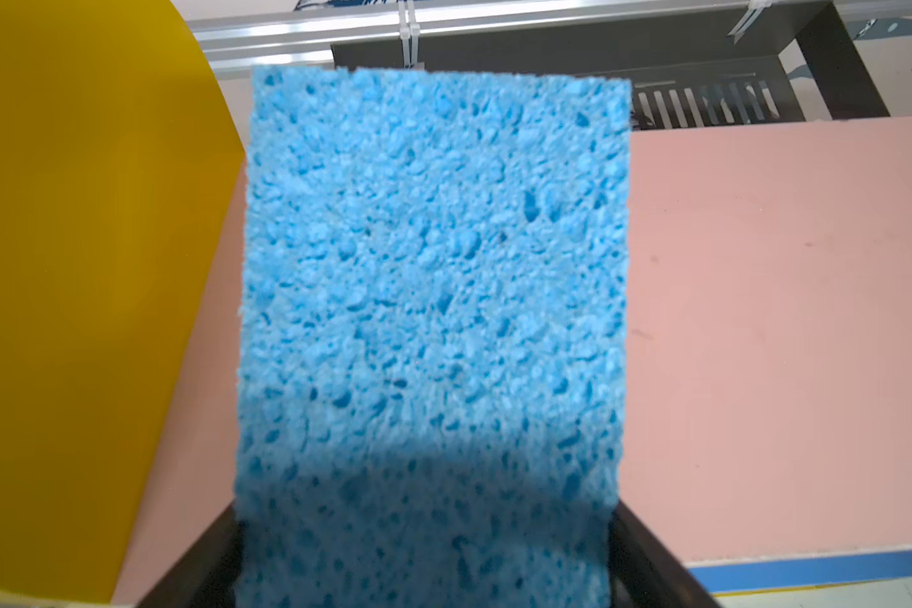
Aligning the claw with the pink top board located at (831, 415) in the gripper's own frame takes 0.148 m to the right and 0.029 m down.
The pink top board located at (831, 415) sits 0.160 m from the gripper's fingertips.
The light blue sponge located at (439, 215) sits 0.061 m from the gripper's fingertips.
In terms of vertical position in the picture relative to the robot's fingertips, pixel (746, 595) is further down.
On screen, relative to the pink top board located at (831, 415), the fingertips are lower.
